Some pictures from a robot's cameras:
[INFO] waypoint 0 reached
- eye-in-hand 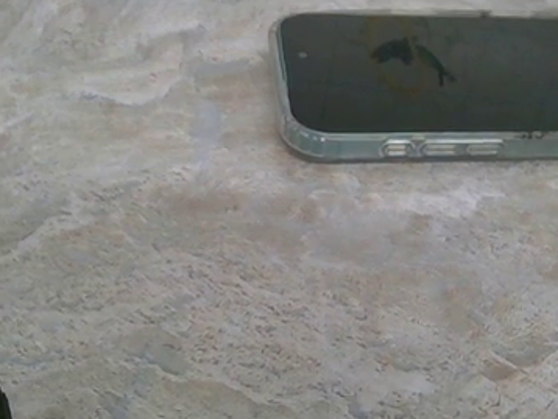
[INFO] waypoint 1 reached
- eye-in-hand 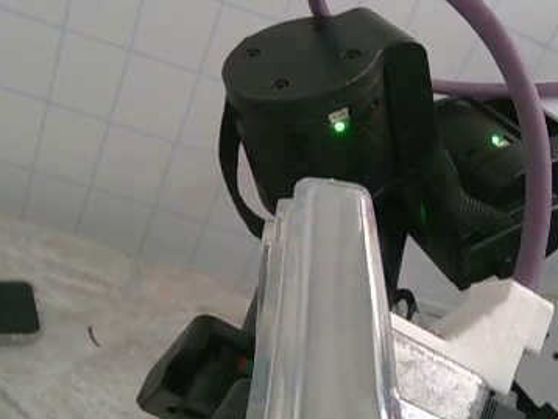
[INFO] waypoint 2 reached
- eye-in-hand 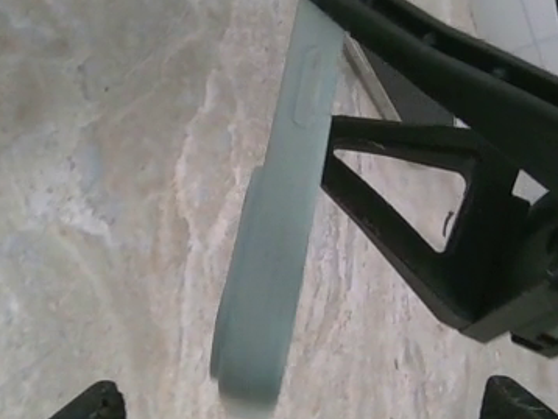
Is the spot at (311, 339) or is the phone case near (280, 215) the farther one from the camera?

the spot at (311, 339)

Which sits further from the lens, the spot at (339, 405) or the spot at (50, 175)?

the spot at (339, 405)

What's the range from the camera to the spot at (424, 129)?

roughly 19.6 centimeters

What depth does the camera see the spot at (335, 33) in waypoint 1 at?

roughly 22.4 centimeters

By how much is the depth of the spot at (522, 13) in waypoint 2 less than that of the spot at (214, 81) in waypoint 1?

9.7 centimeters

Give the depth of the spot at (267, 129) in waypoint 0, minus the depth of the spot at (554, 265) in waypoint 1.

-59.0 centimeters

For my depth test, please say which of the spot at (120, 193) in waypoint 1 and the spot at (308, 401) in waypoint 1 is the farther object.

the spot at (120, 193) in waypoint 1

